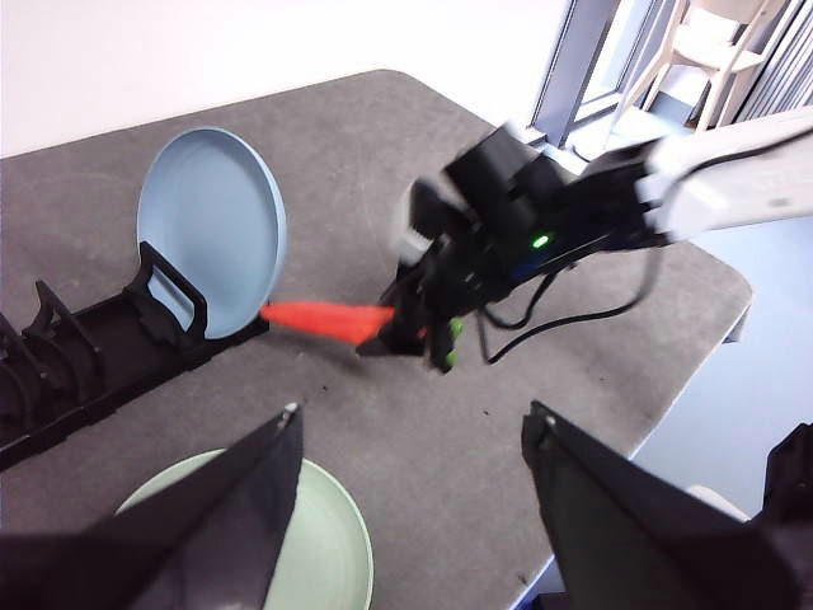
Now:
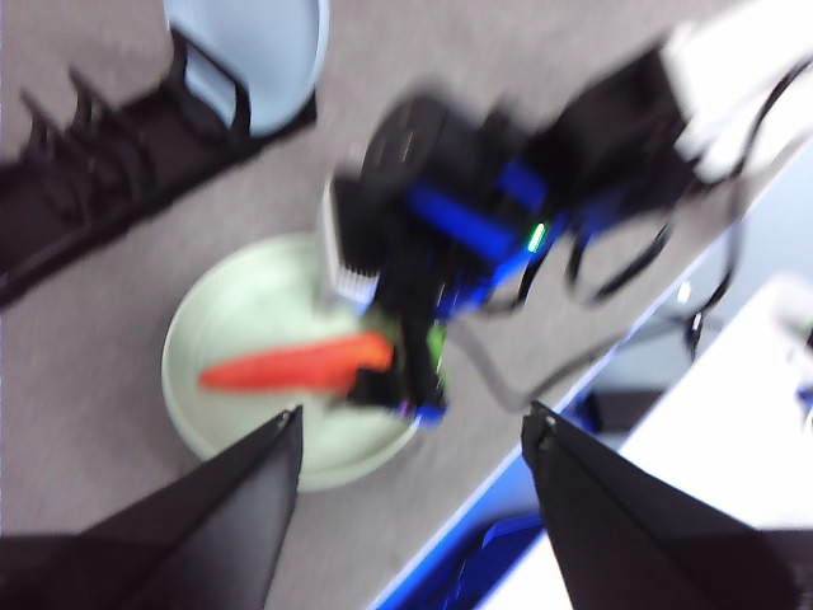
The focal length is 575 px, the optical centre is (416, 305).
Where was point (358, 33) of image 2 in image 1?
[314, 249]
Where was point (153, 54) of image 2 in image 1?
[120, 263]
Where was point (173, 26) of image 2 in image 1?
[142, 241]
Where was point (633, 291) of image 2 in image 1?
hidden
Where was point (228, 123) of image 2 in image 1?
[185, 327]
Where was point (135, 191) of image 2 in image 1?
[83, 394]
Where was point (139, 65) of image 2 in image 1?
[105, 272]
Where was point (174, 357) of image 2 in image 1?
hidden
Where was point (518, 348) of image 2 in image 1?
[457, 558]
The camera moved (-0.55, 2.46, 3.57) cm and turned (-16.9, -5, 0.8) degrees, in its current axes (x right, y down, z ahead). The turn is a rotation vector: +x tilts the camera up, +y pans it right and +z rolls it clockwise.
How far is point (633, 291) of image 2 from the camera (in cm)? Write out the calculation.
In image 1: hidden, so can't triangulate
Depth by eye ≈ 50.9 cm
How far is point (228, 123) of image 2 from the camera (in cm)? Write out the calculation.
In image 1: (185, 327)
Lens distortion: small
Corrected for the turn = (185, 327) rotated by (16.9, 5, -0.8) degrees = (235, 159)
Disparity in y = 159 - 123 = 36 px
Pixels from centre = 159 - 305 = -146 px
Depth = (focal length × move down - pixels from centre × move ahead) / disparity = (575 × 2.46 - (-146) × 3.57) / 36 = (1414.5 - (-521.22)) / 36 = 1935.72 / 36 = 53.8 cm
